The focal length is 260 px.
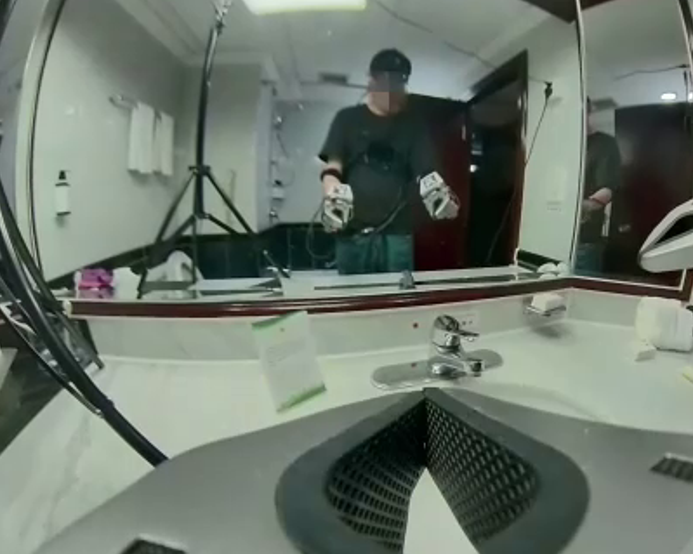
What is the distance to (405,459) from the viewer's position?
0.091 metres

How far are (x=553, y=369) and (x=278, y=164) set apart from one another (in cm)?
233.6

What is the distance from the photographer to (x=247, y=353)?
0.538 metres

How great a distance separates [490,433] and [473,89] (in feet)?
6.823

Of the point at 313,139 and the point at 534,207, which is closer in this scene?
the point at 534,207

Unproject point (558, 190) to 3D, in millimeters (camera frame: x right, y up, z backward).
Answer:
(871, 368, -827)

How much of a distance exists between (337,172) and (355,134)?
18.7cm

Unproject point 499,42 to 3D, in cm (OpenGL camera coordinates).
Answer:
(82.2, 142.9, -104.2)

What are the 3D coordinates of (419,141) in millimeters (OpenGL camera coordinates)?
(311, 627, -1082)

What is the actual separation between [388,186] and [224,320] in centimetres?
89.2

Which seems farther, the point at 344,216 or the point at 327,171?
the point at 327,171

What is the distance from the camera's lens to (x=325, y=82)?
176.0 cm

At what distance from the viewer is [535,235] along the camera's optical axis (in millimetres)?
1003

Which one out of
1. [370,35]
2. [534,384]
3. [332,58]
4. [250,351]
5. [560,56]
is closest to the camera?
[534,384]

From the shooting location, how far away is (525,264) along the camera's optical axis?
43.17 inches

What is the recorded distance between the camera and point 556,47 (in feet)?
2.180

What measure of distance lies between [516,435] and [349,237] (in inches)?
46.52

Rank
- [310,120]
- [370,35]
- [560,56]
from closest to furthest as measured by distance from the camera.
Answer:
[560,56]
[370,35]
[310,120]

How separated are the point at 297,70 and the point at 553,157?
6.064 ft

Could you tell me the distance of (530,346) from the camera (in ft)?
1.636

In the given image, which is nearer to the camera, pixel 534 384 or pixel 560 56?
pixel 534 384

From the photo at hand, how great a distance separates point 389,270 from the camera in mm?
1255

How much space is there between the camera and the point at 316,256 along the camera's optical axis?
2442mm
